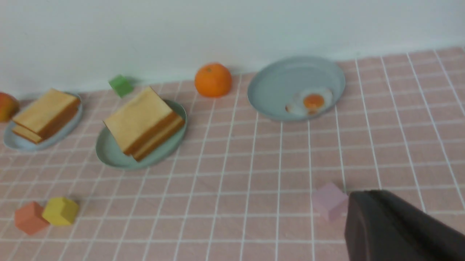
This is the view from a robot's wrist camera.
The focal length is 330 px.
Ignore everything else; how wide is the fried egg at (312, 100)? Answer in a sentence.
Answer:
A grasp on the fried egg at (312, 100) requires a jaw opening of about 0.074 m.
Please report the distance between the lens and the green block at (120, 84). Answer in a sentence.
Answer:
By my estimate, the green block at (120, 84) is 0.745 m from the camera.
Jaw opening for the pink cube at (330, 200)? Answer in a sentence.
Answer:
The width of the pink cube at (330, 200) is 0.042 m.
